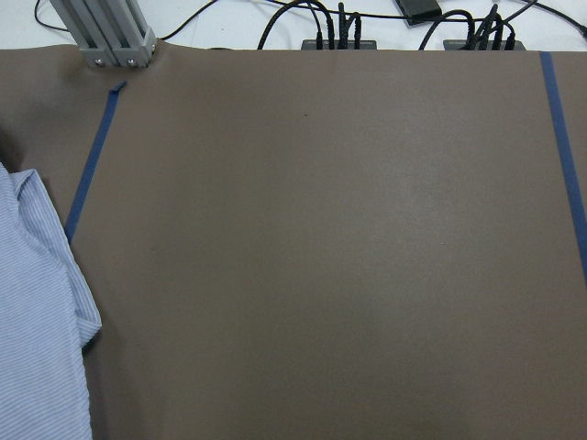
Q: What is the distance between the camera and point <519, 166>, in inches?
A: 13.5 inches
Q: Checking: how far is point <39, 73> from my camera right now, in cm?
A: 42.5 centimeters
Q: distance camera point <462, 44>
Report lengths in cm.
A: 51.9 centimeters
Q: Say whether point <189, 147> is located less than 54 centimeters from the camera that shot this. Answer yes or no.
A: Yes
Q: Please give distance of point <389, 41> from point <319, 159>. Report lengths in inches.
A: 11.3 inches
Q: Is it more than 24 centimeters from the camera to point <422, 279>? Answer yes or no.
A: Yes
